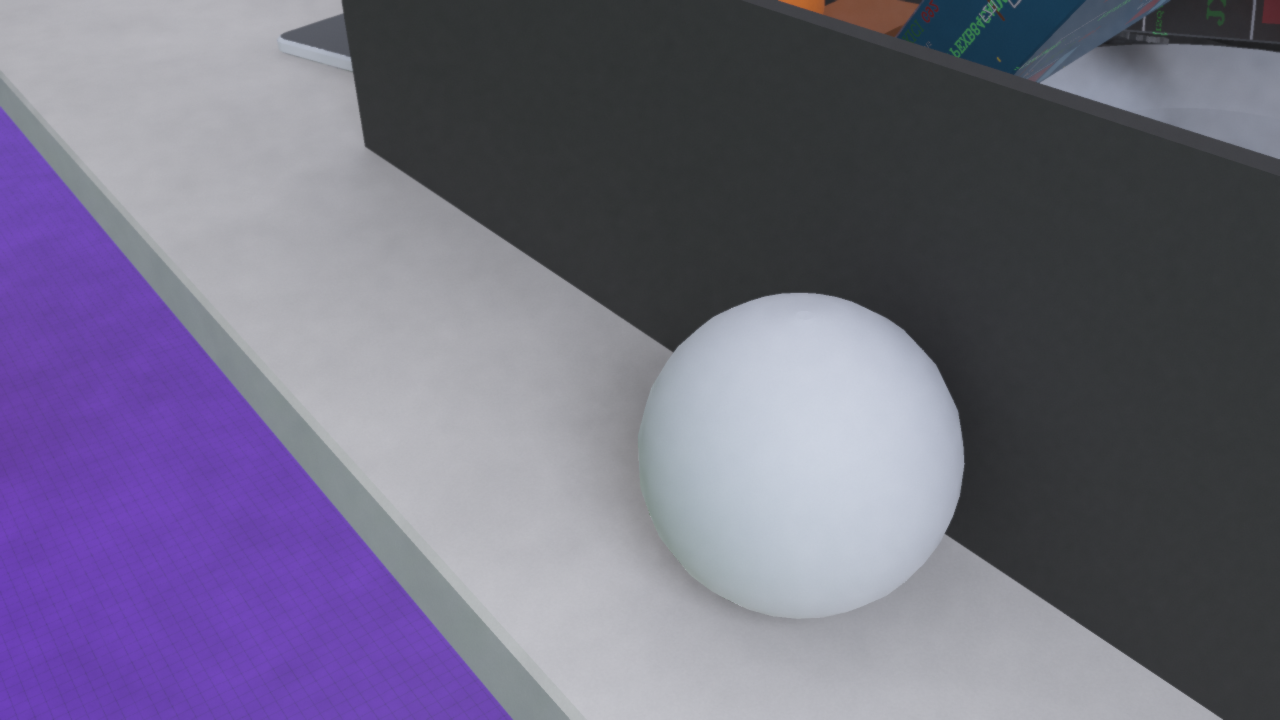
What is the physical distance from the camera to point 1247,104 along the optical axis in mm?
535

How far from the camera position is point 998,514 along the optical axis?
298 millimetres

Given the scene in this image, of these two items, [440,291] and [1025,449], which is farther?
[440,291]

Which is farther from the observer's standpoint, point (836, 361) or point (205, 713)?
point (205, 713)

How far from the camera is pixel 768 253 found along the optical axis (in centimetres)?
33.6

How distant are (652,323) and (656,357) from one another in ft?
0.042

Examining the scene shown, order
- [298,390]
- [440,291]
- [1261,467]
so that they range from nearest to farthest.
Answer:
[1261,467] < [298,390] < [440,291]

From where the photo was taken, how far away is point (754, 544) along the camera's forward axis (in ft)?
0.835

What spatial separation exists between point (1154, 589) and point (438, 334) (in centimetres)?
23.6

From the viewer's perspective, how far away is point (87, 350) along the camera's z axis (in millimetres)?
1633

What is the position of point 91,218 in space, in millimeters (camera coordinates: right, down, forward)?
(-886, -229, 1981)

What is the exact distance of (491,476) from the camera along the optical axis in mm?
343

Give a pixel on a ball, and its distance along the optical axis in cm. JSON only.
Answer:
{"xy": [800, 455], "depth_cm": 24.8}

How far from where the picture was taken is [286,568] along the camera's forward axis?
1256mm

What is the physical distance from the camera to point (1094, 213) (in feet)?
0.804

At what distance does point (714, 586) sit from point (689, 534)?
0.054 ft

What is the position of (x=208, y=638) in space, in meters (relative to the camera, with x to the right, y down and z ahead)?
(-0.414, 0.267, 1.175)

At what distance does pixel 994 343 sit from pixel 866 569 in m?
0.062
